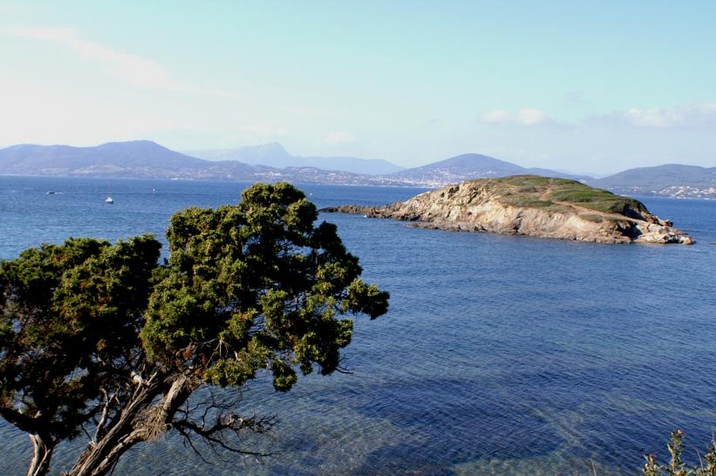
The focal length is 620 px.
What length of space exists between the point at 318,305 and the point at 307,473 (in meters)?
11.1

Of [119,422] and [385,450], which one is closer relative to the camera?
[119,422]

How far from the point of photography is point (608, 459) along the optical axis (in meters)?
27.5

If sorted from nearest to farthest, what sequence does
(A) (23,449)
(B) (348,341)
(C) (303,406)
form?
(B) (348,341), (A) (23,449), (C) (303,406)

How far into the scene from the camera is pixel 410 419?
30938 millimetres

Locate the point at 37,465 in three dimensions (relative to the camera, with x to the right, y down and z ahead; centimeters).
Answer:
(-949, 674, 1833)

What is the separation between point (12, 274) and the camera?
1856cm

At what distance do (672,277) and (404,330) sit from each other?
150 feet

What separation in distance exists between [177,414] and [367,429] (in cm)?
1128

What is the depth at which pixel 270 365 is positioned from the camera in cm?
1718

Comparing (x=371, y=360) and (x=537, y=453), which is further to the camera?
(x=371, y=360)

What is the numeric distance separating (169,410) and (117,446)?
213cm

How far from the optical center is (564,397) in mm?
34531

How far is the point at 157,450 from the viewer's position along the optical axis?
2702 centimetres

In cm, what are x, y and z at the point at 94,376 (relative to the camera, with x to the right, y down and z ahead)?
(-808, 427, 1897)

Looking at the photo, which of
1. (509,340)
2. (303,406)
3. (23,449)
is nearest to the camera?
(23,449)

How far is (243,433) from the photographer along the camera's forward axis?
98.5ft

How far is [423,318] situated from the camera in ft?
166

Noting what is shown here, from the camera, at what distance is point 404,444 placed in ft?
93.0

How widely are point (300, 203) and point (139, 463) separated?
14419mm

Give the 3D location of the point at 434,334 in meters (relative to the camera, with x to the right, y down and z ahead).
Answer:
(5.71, 7.21, 45.88)

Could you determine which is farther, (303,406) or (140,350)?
(303,406)

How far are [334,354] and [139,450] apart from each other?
1438 cm
